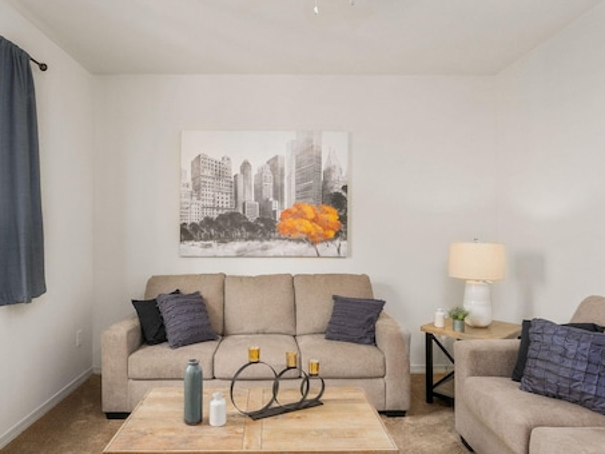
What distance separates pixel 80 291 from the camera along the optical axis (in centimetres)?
385

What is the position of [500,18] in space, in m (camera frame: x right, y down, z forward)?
(1.35, -1.42, 2.99)

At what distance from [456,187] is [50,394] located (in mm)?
3774

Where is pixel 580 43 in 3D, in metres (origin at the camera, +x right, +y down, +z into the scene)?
(1.90, -1.26, 2.99)

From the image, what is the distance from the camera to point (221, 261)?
4119 mm

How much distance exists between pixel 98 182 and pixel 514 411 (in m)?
3.77

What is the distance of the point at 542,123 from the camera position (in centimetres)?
344

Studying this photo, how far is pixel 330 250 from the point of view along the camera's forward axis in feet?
13.5

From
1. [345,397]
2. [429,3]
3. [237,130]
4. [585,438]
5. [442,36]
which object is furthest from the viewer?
[237,130]

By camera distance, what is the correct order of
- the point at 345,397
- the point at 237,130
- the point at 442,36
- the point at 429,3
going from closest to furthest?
the point at 345,397 < the point at 429,3 < the point at 442,36 < the point at 237,130

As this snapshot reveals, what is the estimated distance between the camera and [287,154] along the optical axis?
13.5ft

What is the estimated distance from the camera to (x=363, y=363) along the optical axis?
3116 mm

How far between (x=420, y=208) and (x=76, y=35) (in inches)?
124

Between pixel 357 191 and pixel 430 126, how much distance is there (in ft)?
3.07

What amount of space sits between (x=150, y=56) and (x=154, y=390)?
2.64m

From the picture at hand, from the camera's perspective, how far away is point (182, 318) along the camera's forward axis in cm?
333

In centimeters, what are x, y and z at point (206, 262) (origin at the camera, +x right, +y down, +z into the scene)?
(-88, 33, 411)

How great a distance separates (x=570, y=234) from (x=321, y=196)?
6.67ft

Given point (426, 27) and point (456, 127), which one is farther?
point (456, 127)

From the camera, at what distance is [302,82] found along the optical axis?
4128 millimetres

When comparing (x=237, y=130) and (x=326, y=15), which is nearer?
(x=326, y=15)

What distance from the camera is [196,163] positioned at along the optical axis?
13.4 ft

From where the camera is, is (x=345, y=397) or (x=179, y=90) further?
(x=179, y=90)
